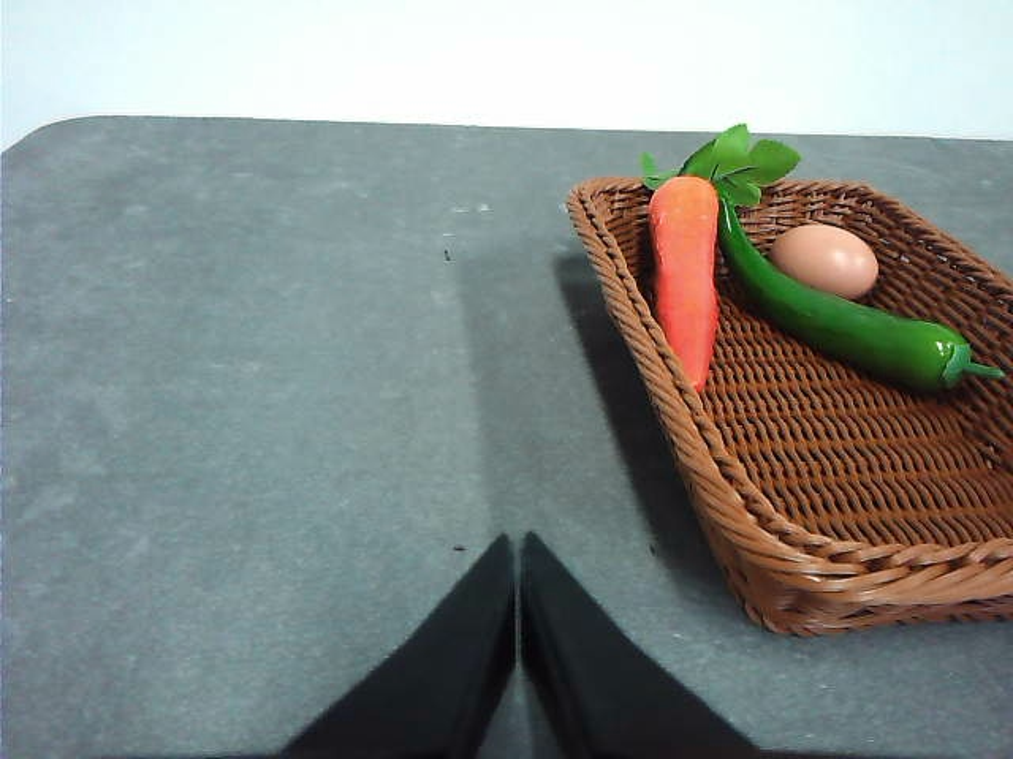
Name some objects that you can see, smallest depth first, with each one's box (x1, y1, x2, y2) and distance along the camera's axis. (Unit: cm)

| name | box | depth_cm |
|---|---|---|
| brown wicker basket | [568, 177, 1013, 634] | 28.7 |
| green chili pepper | [719, 196, 1005, 391] | 32.8 |
| orange carrot | [649, 176, 719, 392] | 37.9 |
| brown egg | [769, 223, 878, 299] | 39.6 |

